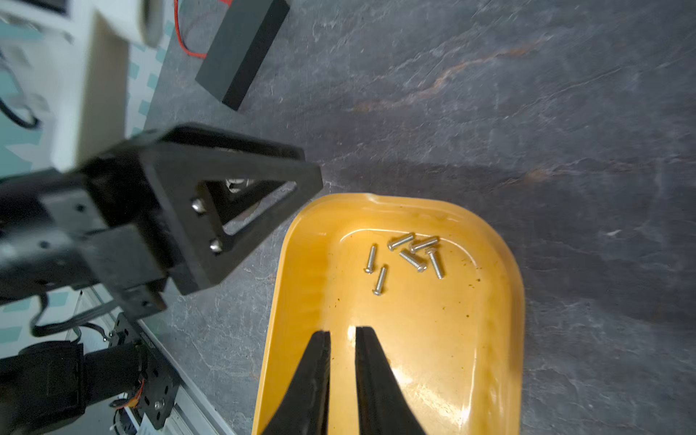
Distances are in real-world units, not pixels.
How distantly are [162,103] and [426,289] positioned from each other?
58.9 cm

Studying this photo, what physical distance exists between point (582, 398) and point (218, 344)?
1.160 ft

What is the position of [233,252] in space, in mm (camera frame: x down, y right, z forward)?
(20, -57, 128)

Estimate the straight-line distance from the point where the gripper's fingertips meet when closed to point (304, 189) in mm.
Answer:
83

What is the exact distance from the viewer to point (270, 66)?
0.349 m

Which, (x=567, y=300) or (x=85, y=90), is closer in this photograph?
(x=85, y=90)

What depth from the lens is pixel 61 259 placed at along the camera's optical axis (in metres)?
0.109

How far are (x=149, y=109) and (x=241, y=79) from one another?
0.317 metres

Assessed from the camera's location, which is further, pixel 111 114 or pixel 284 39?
pixel 284 39

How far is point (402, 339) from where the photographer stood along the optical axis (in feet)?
0.680

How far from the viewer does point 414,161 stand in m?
0.229

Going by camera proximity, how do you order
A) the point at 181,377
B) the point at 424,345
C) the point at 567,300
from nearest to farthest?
the point at 567,300, the point at 424,345, the point at 181,377

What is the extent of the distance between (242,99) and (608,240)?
0.425 metres

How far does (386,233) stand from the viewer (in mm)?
228

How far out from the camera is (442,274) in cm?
19.9

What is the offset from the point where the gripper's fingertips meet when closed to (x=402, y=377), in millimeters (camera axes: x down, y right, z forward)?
(78, 49, 107)

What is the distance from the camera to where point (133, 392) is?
1.147 feet

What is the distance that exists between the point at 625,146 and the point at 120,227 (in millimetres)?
287

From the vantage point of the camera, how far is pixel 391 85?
25.3 cm

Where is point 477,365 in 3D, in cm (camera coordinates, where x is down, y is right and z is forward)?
(10.6, 9.9, 18.0)

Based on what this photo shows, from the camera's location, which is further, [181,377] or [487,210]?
[181,377]

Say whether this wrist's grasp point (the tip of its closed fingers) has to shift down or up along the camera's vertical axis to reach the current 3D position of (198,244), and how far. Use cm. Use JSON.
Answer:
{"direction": "up", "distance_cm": 3.6}

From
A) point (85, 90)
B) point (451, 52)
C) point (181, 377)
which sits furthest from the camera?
point (181, 377)

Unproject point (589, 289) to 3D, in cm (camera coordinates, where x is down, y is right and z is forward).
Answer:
(4.8, 16.4, 16.1)

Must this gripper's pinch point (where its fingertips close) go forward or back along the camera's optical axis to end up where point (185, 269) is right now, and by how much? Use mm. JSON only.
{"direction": "forward", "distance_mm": 21}

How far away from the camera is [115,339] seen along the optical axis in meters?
0.408

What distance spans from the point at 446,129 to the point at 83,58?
0.231 meters
